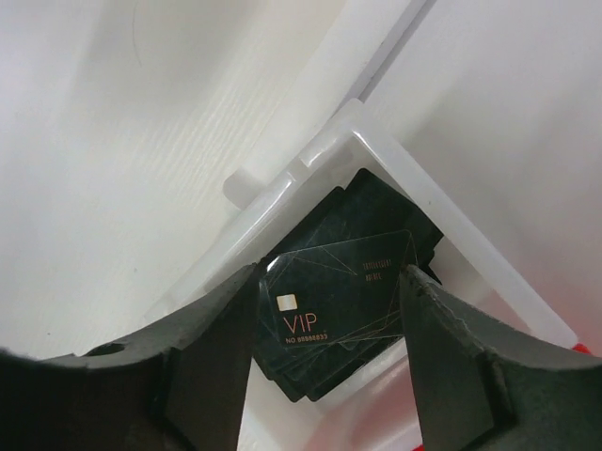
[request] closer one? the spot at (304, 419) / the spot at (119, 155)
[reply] Depth-wise, of the spot at (304, 419) and the spot at (119, 155), the nearer is the spot at (304, 419).
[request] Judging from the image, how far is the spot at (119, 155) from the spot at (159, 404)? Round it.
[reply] The spot at (119, 155) and the spot at (159, 404) sit about 10 inches from each other.
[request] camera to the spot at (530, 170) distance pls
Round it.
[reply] The spot at (530, 170) appears at a camera distance of 8 inches.
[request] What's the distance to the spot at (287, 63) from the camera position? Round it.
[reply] The spot at (287, 63) appears at a camera distance of 9 inches.
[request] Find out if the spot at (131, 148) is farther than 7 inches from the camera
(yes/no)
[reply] yes
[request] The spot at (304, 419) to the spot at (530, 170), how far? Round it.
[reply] Measured point to point, the spot at (304, 419) and the spot at (530, 170) are 7 inches apart.
